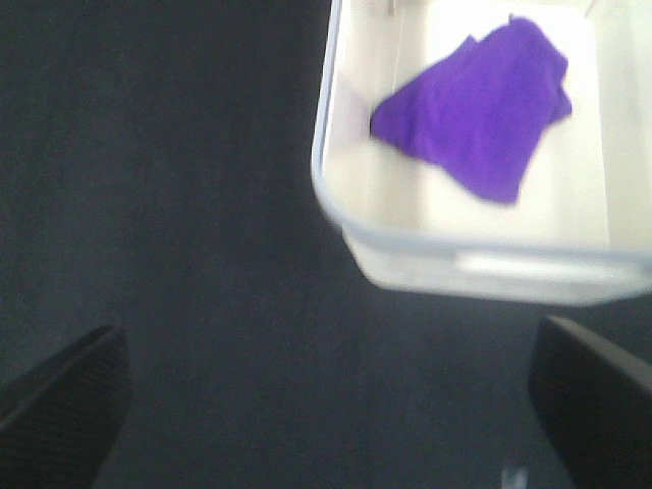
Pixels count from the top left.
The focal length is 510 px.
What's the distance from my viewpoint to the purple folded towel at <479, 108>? About 45.4cm.
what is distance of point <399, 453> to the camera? About 40.7cm.
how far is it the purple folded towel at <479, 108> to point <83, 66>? About 41.1cm.
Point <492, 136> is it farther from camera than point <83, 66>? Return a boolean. False
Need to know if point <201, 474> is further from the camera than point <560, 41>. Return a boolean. False
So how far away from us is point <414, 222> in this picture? About 45.7cm.
